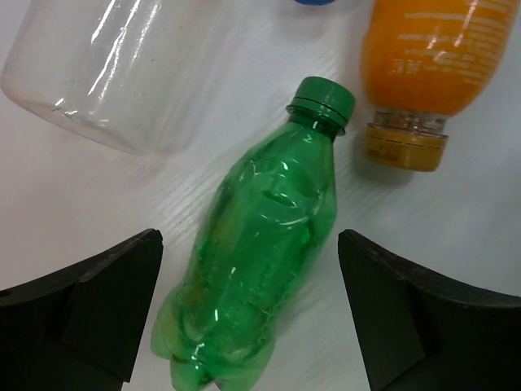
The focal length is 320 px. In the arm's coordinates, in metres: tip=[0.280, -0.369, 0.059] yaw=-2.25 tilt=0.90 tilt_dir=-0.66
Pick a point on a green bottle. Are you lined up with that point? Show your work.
Green bottle: at (264, 231)
Spot straight below the gripper: (250, 234)
Gap right in the picture ≈ 0.007 m
Gap up in the picture ≈ 0.002 m
Picture right, in the arm's axes = (cos(yaw), sin(yaw)) = (cos(-2.25), sin(-2.25)) = (-0.628, -0.778)
Picture up, in the arm's axes = (-sin(yaw), cos(yaw)) = (0.778, -0.628)
Move = gap right · picture right + gap up · picture up = 0.007 · (-0.628, -0.778) + 0.002 · (0.778, -0.628) = (-0.003, -0.007) m
Target = tip + move = (0.280, -0.369) + (-0.003, -0.007) = (0.277, -0.376) m
Distance to move = √((-0.003)² + (-0.007)²) = 0.008 m
Lined up (within 0.02 m)? 0.008 < 0.02, so yes
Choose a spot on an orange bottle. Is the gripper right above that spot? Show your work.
Orange bottle: at (433, 52)
Spot straight below the gripper: (250, 234)
Gap right in the picture ≈ 0.079 m
Gap up in the picture ≈ 0.076 m
Picture right, in the arm's axes = (cos(yaw), sin(yaw)) = (cos(-2.25), sin(-2.25)) = (-0.628, -0.778)
Picture up, in the arm's axes = (-sin(yaw), cos(yaw)) = (0.778, -0.628)
Move = gap right · picture right + gap up · picture up = 0.079 · (-0.628, -0.778) + 0.076 · (0.778, -0.628) = (0.010, -0.109) m
Target = tip + move = (0.280, -0.369) + (0.010, -0.109) = (0.290, -0.478) m
Distance to move = √(0.010² + (-0.109)²) = 0.109 m
Lined up (within 0.02 m)? 0.109 ≥ 0.02, so no
